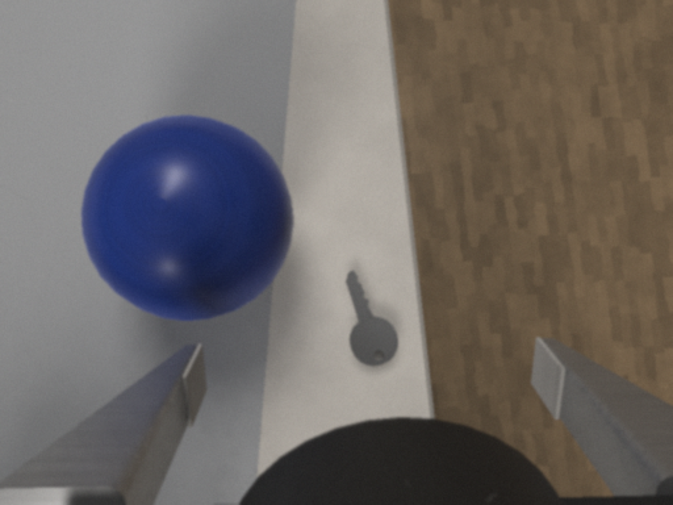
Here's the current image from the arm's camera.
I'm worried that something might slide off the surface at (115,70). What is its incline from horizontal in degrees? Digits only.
0

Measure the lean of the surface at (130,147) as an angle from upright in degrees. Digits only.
51

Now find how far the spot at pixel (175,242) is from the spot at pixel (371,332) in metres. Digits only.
0.090

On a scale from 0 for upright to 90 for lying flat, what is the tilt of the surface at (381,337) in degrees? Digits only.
90

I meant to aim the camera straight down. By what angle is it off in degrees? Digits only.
3

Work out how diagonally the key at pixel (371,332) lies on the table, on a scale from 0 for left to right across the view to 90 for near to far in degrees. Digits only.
63

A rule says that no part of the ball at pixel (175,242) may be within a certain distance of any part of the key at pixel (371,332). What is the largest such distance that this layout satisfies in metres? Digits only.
0.030

